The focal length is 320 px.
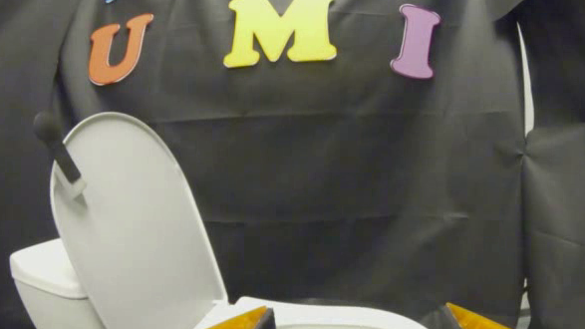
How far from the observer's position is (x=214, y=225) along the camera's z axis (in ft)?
3.821

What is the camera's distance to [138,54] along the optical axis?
1.159 metres

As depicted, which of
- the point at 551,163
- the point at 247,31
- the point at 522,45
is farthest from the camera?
the point at 247,31

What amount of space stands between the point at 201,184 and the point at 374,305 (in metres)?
0.837

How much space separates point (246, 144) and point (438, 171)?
67.0cm

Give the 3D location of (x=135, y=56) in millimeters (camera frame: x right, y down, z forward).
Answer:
(-690, -518, 1161)

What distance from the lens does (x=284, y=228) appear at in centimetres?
112.7

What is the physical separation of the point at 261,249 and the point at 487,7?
1.313 meters

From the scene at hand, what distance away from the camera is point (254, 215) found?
113.7 centimetres

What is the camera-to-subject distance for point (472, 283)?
94.8cm

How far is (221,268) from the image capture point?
3.869 feet

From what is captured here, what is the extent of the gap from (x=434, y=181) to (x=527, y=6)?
30.89 inches

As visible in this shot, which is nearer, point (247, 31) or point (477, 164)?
point (477, 164)

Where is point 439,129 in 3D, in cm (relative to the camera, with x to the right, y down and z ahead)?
(49.4, -14.5, 100.6)

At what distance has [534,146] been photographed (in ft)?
2.554

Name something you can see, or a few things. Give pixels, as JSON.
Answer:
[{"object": "dark handle", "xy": [59, 151]}, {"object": "white tank", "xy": [42, 280]}]

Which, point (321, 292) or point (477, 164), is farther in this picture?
point (321, 292)

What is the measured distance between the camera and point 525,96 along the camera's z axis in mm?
814
